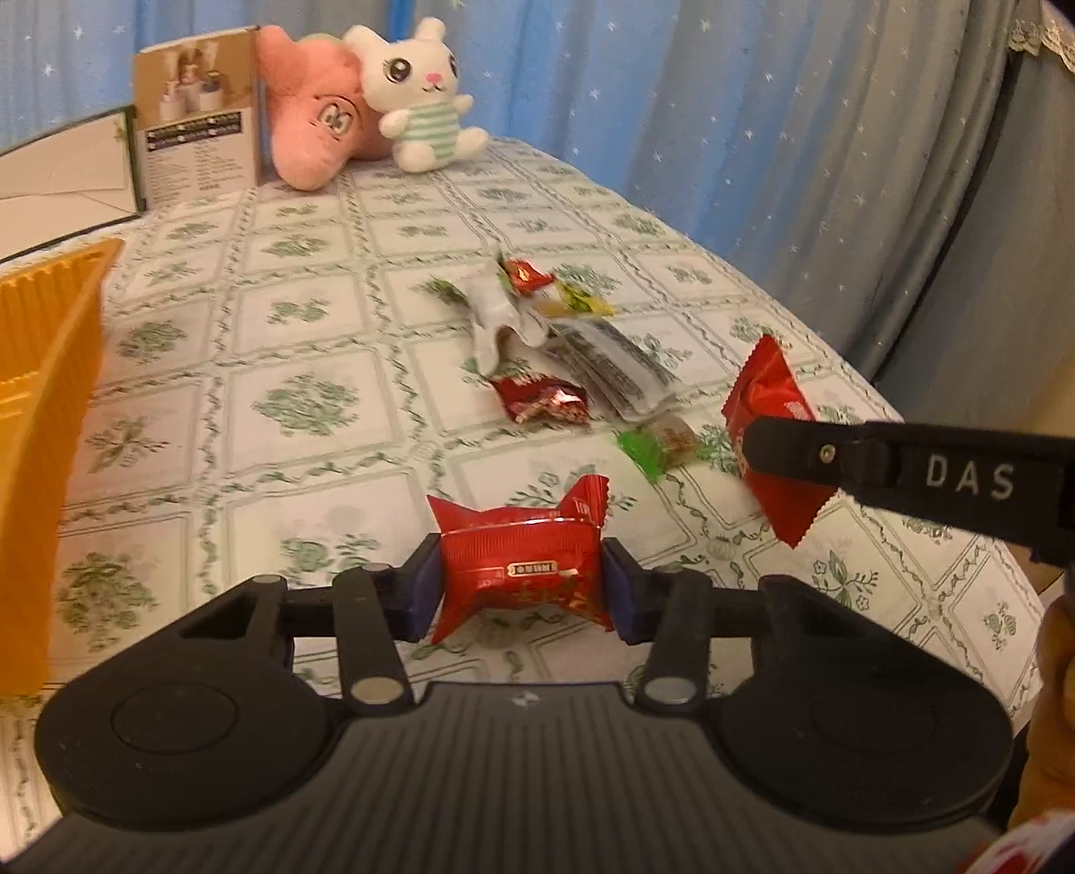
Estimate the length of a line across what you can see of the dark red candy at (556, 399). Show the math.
Physical size ~ 4.2 cm
Endpoints: (500, 398), (588, 400)
Size in the image = sqrt((588 - 500)**2 + (400 - 398)**2) = 88 px
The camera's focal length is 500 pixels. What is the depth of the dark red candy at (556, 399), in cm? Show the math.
Distance = focal length * physical size / size in the image = 500 * 4.2 / 88 = 23.9 cm
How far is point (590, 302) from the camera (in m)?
0.303
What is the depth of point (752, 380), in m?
0.176
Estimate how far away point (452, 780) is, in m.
0.045
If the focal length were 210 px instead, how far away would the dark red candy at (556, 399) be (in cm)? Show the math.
Distance = focal length * physical size / size in the image = 210 * 4.2 / 88 = 10.0 cm
